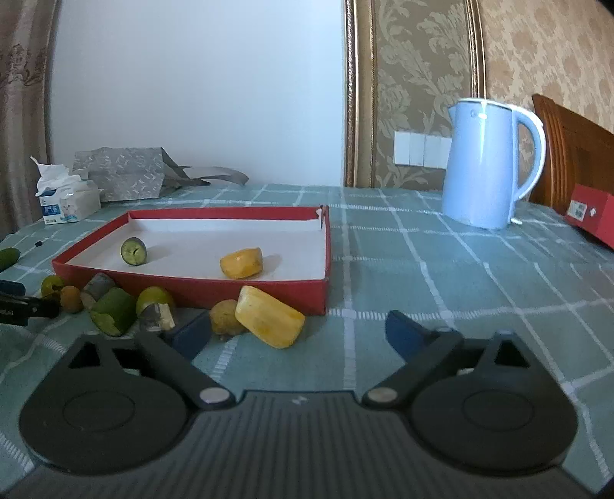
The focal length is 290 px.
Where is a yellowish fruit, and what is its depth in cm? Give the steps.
Pixel: (225, 323)
Endpoints: (220, 301), (230, 335)
Span in the image = √((230 − 220)² + (335 − 301)²) = 35 px
Actual span ≈ 2.7 cm
Depth = focal length × actual span / span in the image = 290 × 2.7 / 35 = 22.4 cm
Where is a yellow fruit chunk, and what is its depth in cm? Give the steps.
Pixel: (276, 323)
Endpoints: (238, 302), (297, 336)
Span in the image = √((297 − 238)² + (336 − 302)²) = 68 px
Actual span ≈ 4.8 cm
Depth = focal length × actual span / span in the image = 290 × 4.8 / 68 = 20.5 cm
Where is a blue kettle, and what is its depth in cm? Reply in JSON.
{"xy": [482, 191], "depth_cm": 42.4}
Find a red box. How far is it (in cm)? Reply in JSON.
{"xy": [188, 240], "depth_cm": 37.6}
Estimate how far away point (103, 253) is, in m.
0.334
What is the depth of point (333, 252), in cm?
35.1
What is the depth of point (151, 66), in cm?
73.8
